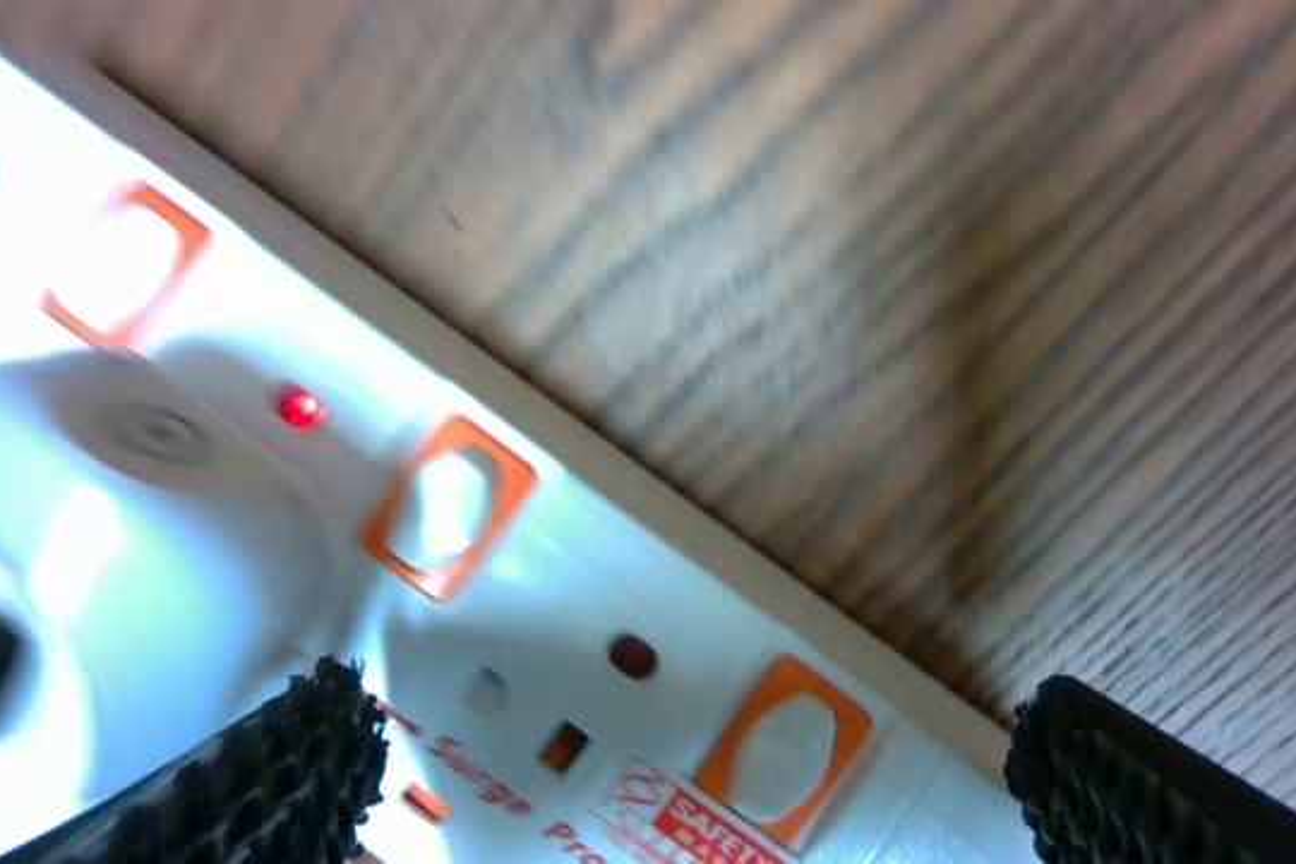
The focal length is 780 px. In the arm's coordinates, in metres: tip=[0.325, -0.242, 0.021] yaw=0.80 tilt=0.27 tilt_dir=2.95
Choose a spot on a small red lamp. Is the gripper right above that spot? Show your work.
Small red lamp: at (303, 411)
Where the gripper would land: (719, 693)
Error right in the image ≈ -0.055 m
Error up in the image ≈ 0.034 m
Image right, in the arm's axes = (cos(yaw), sin(yaw)) = (cos(0.80), sin(0.80)) = (0.697, 0.717)
Image up, in the arm's axes = (-sin(yaw), cos(yaw)) = (-0.717, 0.697)
Move = error right × image right + error up × image up = -0.055 × (0.697, 0.717) + 0.034 × (-0.717, 0.697) = (-0.063, -0.016) m
Target = tip + move = (0.325, -0.242) + (-0.063, -0.016) = (0.262, -0.258) m
Distance to move = √((-0.063)² + (-0.016)²) = 0.065 m
Lined up (within 0.02 m)? 0.065 ≥ 0.02, so no
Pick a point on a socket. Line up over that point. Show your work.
Socket: at (577, 697)
Where the gripper would land: (719, 693)
Error right in the image ≈ -0.019 m
Error up in the image ≈ -0.002 m
Image right, in the arm's axes = (cos(yaw), sin(yaw)) = (cos(0.80), sin(0.80)) = (0.697, 0.717)
Image up, in the arm's axes = (-sin(yaw), cos(yaw)) = (-0.717, 0.697)
Move = error right × image right + error up × image up = -0.019 × (0.697, 0.717) + (-0.002) × (-0.717, 0.697) = (-0.012, -0.015) m
Target = tip + move = (0.325, -0.242) + (-0.012, -0.015) = (0.313, -0.257) m
Distance to move = √((-0.012)² + (-0.015)²) = 0.019 m
Lined up before the move (within 0.02 m)? 0.019 < 0.02, so yes
